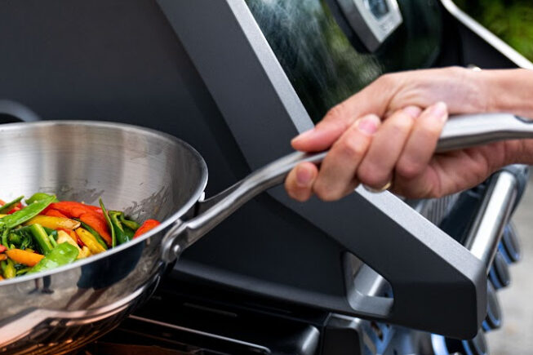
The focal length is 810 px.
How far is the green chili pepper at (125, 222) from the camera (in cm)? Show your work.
Edges: (107, 213), (135, 232)
Real size ~ 3.5 cm
Apparent size = sqrt((135 - 107)**2 + (232 - 213)**2) = 34 px
Depth = focal length * real size / apparent size = 810 * 3.5 / 34 = 83.4 cm
